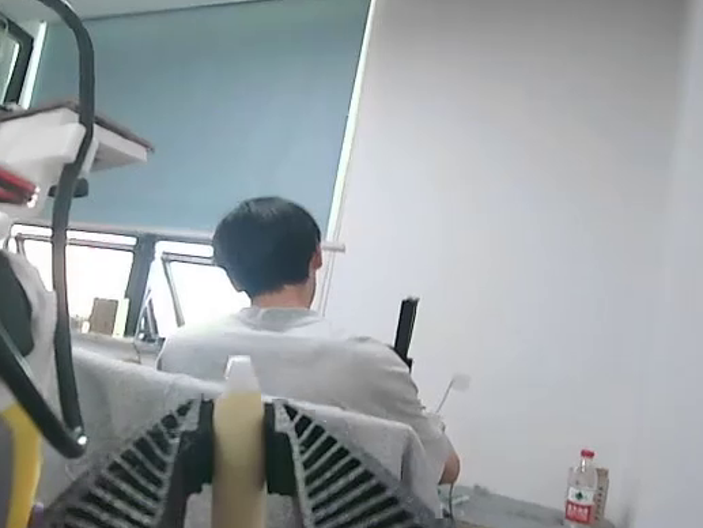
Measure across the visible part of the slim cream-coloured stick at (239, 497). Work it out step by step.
Physical size ≈ 1.1 cm
Endpoints: (212, 497), (264, 497)
Size in pixels = 264 - 212 = 52 px
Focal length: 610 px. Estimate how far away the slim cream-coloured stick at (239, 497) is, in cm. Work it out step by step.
Depth = focal length × physical size / size in pixels = 610 × 1.1 / 52 = 12.9 cm
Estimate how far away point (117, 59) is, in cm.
326.1
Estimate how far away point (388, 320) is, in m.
2.434
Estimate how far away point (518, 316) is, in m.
2.227
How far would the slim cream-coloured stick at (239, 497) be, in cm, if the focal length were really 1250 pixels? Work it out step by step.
Depth = focal length × physical size / size in pixels = 1250 × 1.1 / 52 = 26.4 cm
